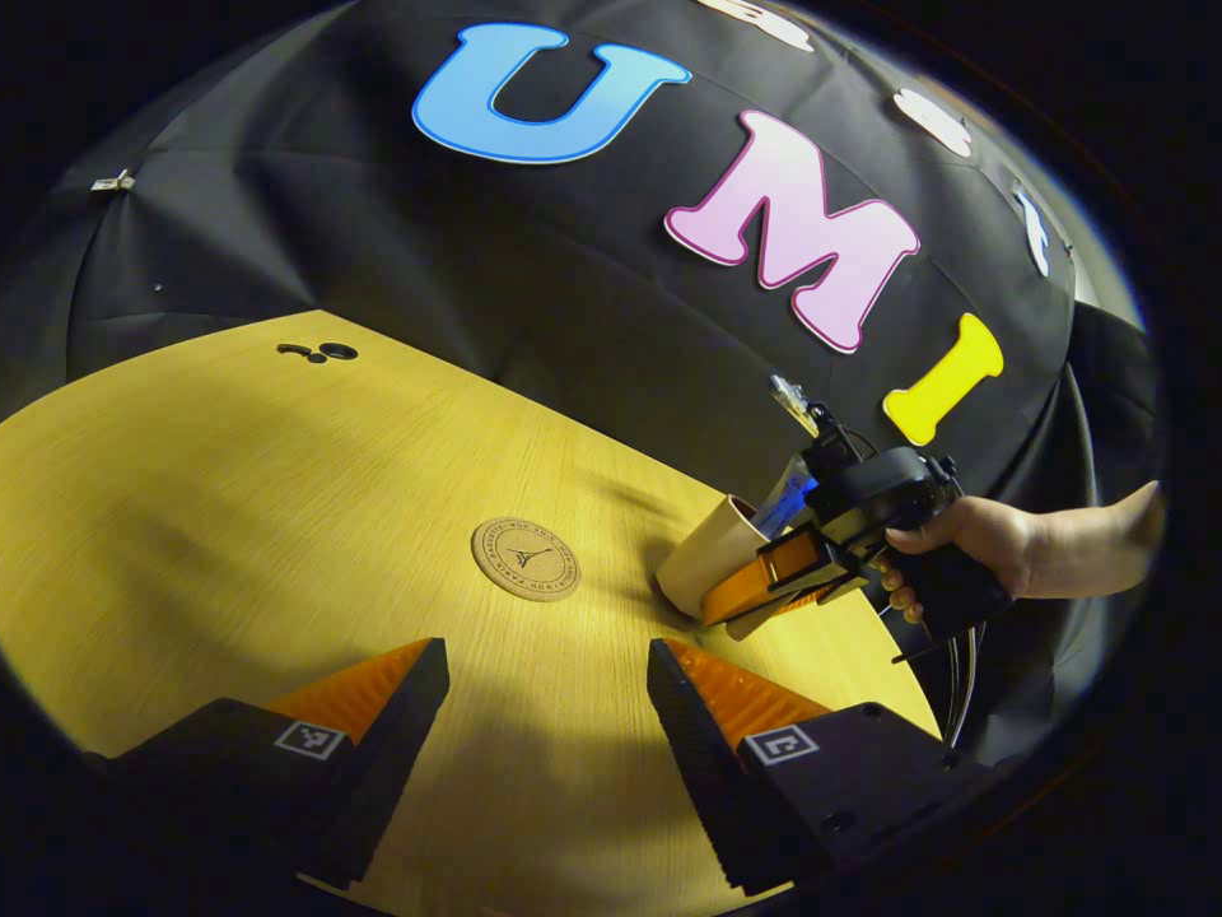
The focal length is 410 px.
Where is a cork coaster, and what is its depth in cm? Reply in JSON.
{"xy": [523, 555], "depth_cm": 31.4}
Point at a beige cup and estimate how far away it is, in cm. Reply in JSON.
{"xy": [716, 549], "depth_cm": 30.5}
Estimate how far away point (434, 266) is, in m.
0.498
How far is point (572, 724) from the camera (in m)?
0.193
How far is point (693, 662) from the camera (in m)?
0.124
